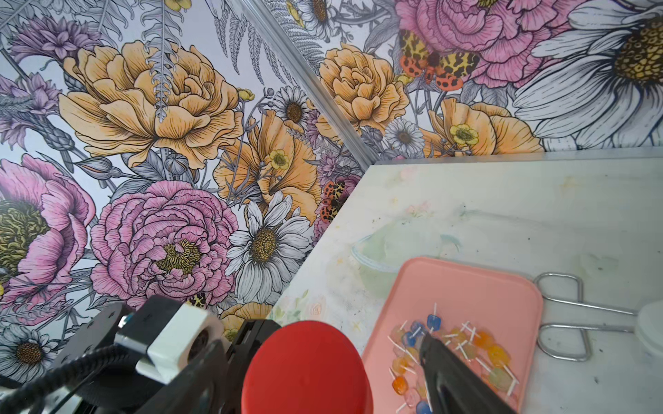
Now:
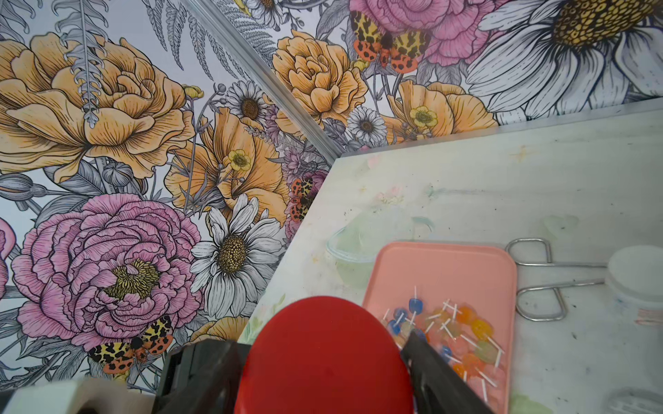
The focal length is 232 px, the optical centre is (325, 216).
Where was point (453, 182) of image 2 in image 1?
[487, 205]
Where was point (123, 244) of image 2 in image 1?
[174, 224]
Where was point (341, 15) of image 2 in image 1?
[390, 32]
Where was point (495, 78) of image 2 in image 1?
[545, 104]
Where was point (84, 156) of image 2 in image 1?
[152, 146]
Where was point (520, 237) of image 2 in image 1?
[552, 271]
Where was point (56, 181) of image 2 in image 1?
[129, 166]
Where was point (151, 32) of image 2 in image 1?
[215, 40]
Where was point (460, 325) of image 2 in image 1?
[476, 348]
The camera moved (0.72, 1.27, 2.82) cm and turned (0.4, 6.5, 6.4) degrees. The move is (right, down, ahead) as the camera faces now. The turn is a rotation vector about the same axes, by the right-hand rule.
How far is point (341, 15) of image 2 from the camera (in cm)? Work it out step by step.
Same point in image 1: (390, 32)
Lens distortion: small, but non-square pixels can throw off triangulation
Depth ≈ 44.8 cm
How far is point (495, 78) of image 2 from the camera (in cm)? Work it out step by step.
Same point in image 1: (545, 104)
Lens distortion: small, but non-square pixels can throw off triangulation
Depth ≈ 40.9 cm
